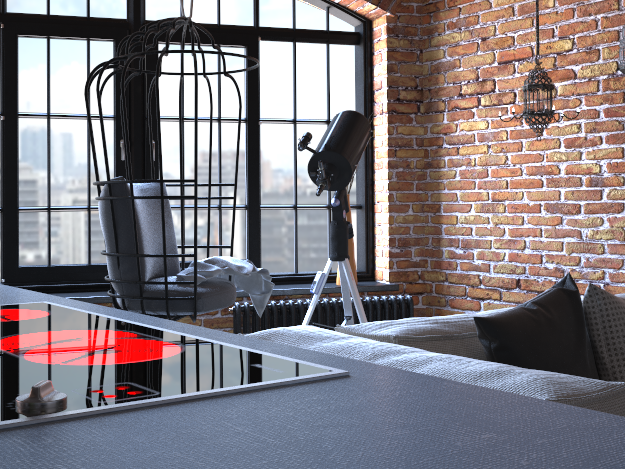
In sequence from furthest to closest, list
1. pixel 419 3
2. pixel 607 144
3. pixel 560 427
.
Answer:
pixel 419 3 > pixel 607 144 > pixel 560 427

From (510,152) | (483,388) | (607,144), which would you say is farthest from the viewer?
(510,152)

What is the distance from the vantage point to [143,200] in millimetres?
3459

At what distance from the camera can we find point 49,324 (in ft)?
3.79

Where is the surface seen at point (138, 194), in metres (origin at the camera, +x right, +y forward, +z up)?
(-0.67, 3.41, 0.16)

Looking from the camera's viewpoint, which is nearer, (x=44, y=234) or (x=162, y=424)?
(x=162, y=424)

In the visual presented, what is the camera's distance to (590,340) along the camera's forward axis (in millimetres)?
2609

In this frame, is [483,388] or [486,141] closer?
[483,388]

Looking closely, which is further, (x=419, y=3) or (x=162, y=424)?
(x=419, y=3)

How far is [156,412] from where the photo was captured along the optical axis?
0.68 metres

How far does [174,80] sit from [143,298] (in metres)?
40.1

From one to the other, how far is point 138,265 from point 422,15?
3.33 meters

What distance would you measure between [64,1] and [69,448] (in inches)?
1703

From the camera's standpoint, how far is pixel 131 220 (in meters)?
3.26

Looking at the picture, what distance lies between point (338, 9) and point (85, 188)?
3761cm

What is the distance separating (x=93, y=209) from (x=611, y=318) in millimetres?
3189

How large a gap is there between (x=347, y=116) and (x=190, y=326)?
3.36 m

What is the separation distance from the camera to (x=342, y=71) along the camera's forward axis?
42.7m

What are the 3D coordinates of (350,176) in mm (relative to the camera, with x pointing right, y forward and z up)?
(177, 4155, 273)

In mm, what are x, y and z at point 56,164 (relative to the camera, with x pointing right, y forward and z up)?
(-11959, 40945, 3268)

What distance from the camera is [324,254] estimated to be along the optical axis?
43017mm

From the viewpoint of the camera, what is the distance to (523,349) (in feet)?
7.83

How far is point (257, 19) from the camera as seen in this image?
523 centimetres
